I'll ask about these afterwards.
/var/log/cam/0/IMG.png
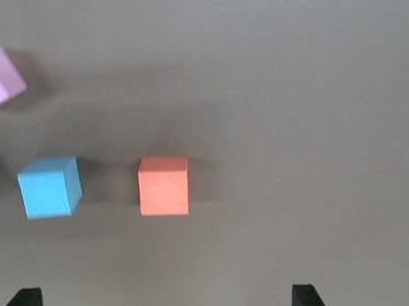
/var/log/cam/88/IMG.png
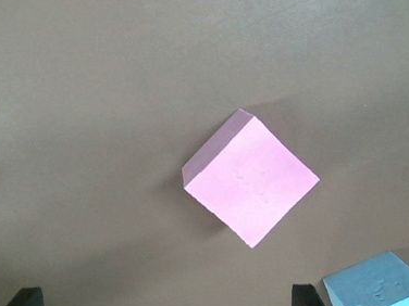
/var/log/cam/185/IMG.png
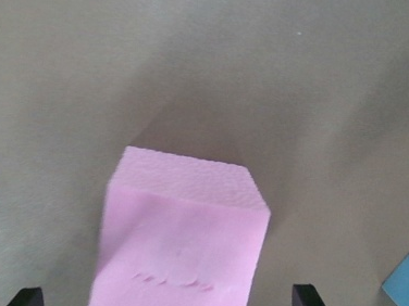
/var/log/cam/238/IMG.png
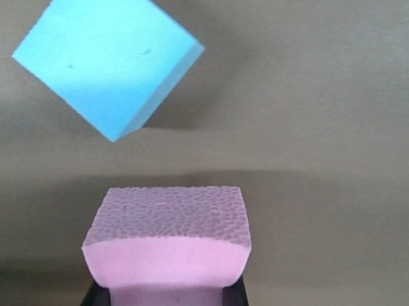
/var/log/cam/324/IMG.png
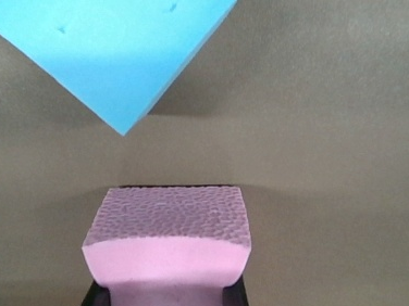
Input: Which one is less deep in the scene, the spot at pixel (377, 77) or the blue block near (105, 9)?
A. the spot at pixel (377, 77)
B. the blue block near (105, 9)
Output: B
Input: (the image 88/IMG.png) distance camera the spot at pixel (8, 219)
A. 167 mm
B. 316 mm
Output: B
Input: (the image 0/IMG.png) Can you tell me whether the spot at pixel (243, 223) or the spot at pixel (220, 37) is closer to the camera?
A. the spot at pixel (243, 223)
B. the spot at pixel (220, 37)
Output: B
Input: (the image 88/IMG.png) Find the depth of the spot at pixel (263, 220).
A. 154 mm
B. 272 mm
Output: B
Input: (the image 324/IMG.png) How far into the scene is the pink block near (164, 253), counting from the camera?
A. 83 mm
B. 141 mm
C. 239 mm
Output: B
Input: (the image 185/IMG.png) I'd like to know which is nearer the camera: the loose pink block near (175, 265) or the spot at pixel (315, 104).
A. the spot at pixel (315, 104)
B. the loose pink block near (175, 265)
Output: B
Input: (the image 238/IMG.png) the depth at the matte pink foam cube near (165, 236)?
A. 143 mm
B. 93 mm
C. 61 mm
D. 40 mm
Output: A
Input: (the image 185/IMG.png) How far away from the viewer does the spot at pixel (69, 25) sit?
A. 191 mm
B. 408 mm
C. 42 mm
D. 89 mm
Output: A
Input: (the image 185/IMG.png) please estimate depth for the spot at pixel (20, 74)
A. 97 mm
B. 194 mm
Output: B
